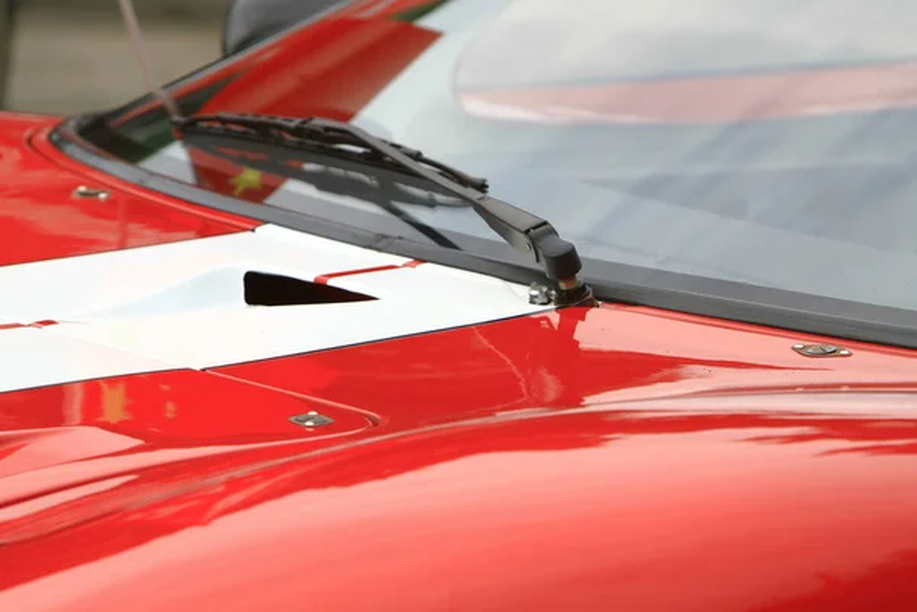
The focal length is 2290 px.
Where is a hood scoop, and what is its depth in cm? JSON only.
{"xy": [223, 294], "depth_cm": 218.6}
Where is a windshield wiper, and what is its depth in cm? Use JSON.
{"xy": [416, 166], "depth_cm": 229.6}
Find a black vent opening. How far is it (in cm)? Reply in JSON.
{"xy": [294, 291], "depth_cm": 219.2}
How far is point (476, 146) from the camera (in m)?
2.348
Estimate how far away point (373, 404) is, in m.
1.903
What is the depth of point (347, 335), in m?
2.063
